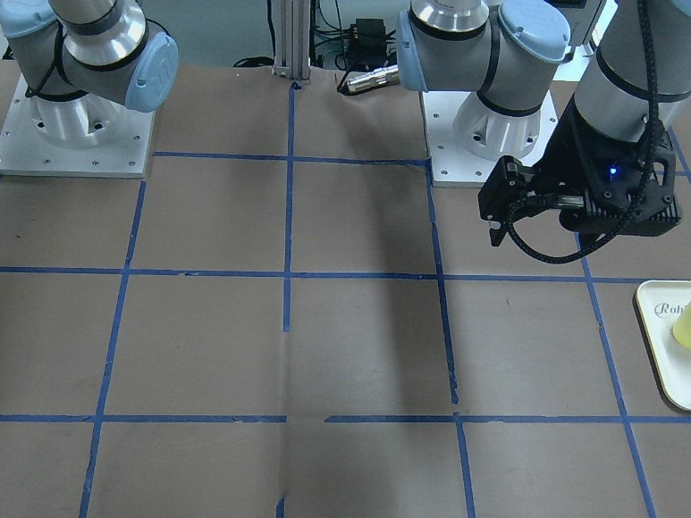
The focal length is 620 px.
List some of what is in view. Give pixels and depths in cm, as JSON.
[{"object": "black braided cable", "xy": [654, 100], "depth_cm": 42.8}]
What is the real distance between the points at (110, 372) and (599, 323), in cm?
72.8
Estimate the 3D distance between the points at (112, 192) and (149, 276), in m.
0.19
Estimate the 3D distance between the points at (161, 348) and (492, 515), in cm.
50.9
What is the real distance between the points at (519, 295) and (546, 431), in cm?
22.5
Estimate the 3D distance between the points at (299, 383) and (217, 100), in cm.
59.5
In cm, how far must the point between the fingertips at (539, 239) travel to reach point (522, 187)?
10.1
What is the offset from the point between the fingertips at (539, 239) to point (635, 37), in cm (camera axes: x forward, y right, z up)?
-22.3, -1.1, 10.0
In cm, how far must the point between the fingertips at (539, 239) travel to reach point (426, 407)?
32.3
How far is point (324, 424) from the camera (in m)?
0.85
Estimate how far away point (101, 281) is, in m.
0.95
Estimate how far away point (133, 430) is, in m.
0.83
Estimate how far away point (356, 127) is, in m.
1.13
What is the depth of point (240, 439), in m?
0.83
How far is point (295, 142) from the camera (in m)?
1.11
